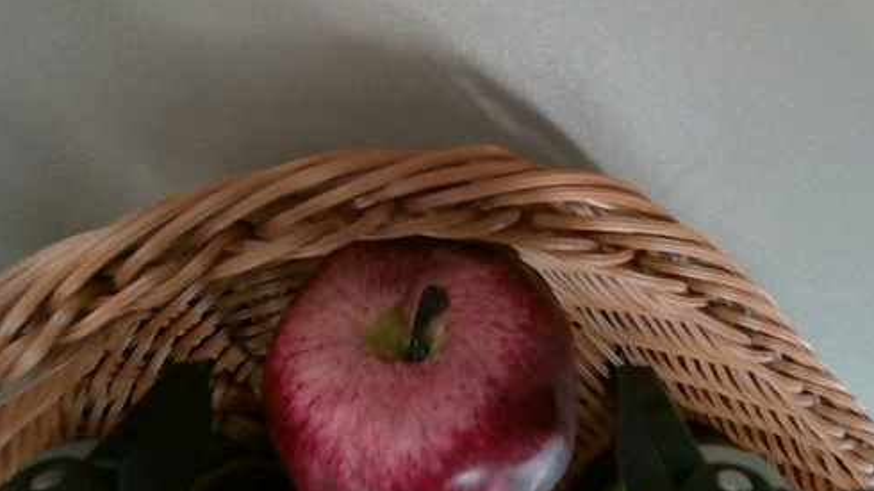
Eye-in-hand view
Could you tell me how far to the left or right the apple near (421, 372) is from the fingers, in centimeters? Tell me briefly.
Best guess: 0.3 centimeters to the right.
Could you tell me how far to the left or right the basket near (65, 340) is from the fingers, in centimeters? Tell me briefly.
Best guess: 6.2 centimeters to the left.
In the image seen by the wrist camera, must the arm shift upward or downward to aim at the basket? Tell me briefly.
Direction: up.
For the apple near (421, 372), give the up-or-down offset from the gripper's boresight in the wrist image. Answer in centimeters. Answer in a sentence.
Offset is 1.7 centimeters up.
